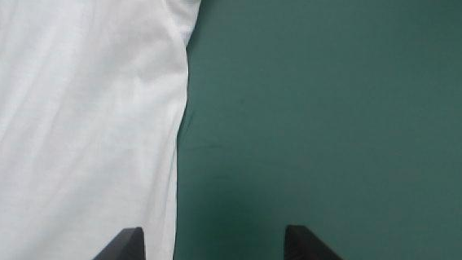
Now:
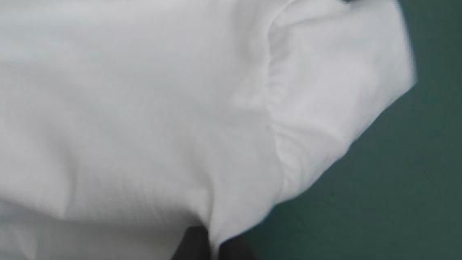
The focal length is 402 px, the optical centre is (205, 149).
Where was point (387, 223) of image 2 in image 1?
[299, 126]
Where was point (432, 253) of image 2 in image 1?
[348, 147]
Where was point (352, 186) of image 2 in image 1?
[258, 96]
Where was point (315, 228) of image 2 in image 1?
[230, 145]
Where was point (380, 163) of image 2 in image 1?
[281, 68]
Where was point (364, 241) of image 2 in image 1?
[280, 149]
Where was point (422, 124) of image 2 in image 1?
[314, 23]
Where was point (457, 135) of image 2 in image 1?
[349, 28]
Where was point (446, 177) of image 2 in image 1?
[347, 70]
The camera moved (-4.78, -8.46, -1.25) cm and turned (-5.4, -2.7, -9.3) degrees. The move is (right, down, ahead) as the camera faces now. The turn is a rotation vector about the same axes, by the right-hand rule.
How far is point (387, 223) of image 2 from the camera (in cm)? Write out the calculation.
Match in image 1: (299, 126)
Lens distortion: small
With the camera's turn undone = (299, 126) rotated by (5.4, 2.7, 9.3) degrees = (326, 105)
Disparity in y = 105 - 223 = -118 px
Pixels from centre = 105 - 149 = -44 px
Depth = (focal length * move down - pixels from centre * move ahead) / disparity = (402 * (-8.46) - (-44) * (-1.25)) / (-118) = (-3400.92 - 55) / (-118) = -3455.92 / (-118) = 29.3 cm
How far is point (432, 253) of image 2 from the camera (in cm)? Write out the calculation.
Match in image 1: (348, 147)
Lens distortion: small
With the camera's turn undone = (348, 147) rotated by (5.4, 2.7, 9.3) degrees = (371, 134)
Disparity in y = 134 - 253 = -119 px
Pixels from centre = 134 - 149 = -15 px
Depth = (focal length * move down - pixels from centre * move ahead) / disparity = (402 * (-8.46) - (-15) * (-1.25)) / (-119) = (-3400.92 - 18.75) / (-119) = -3419.67 / (-119) = 28.7 cm
